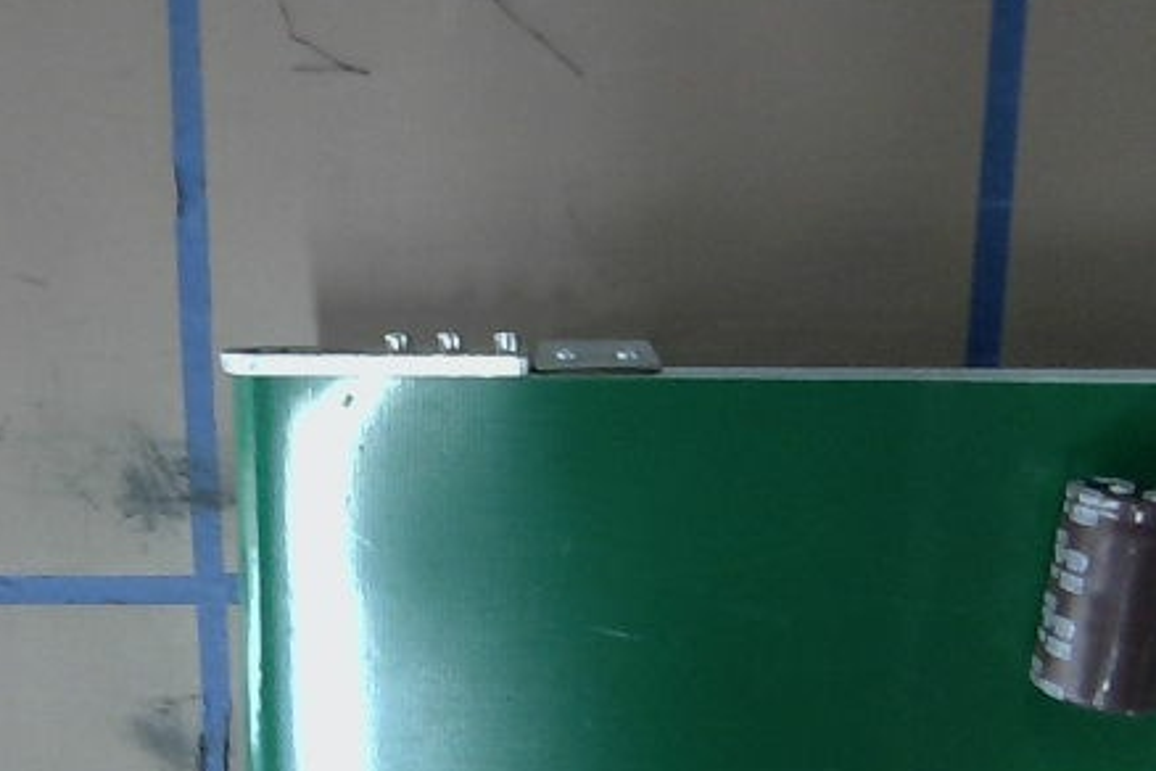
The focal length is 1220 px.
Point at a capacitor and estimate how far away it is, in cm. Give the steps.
Location: (1125, 545)
Edges: (1094, 710), (1137, 492)
Apparent span = √((1137 - 1094)² + (710 - 492)²) = 222 px
True span ≈ 5.5 cm
Depth = focal length · true span / apparent span = 1220 · 5.5 / 222 = 30.2 cm
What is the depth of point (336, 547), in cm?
32.8
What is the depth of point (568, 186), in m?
0.371
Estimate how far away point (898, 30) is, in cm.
35.3
